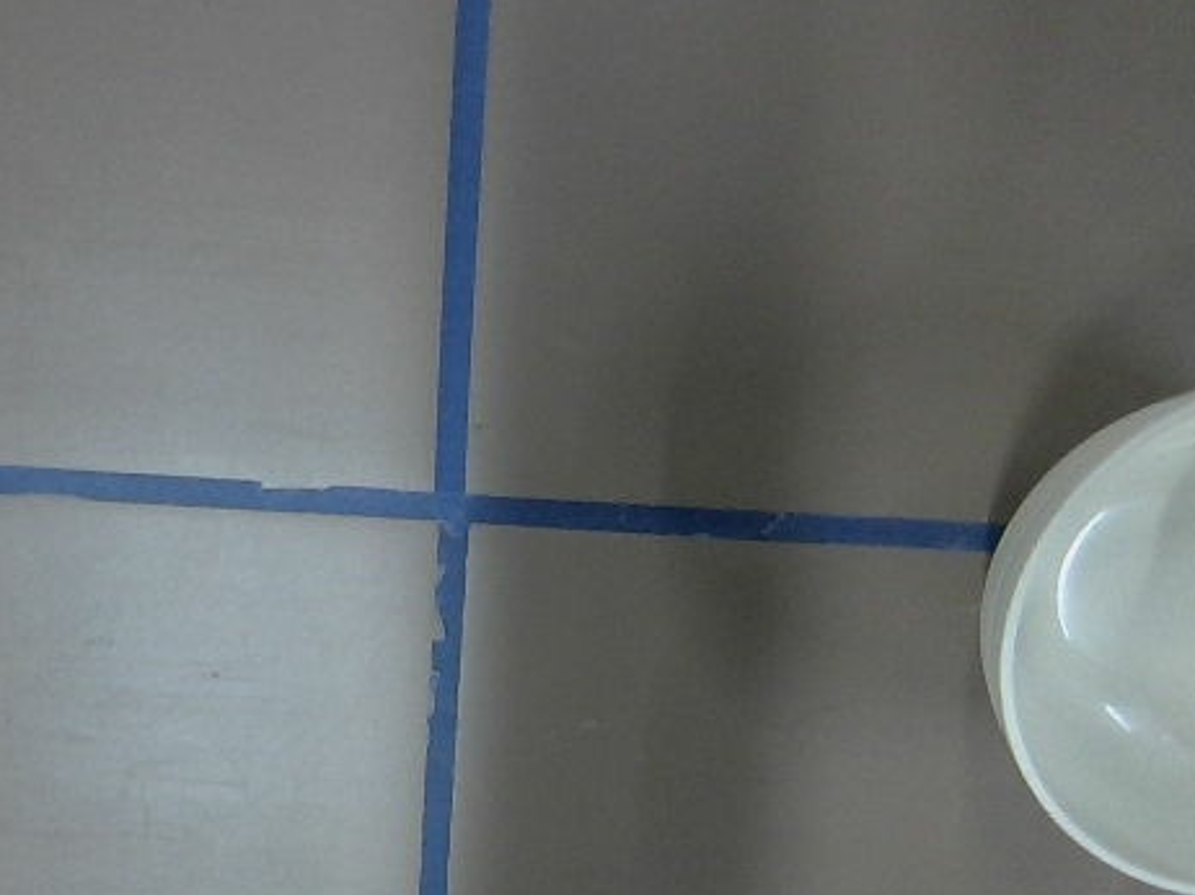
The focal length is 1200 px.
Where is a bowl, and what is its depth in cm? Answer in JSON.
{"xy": [1118, 591], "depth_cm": 39.0}
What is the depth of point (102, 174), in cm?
37.3
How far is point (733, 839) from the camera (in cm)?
42.0
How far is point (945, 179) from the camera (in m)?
0.363
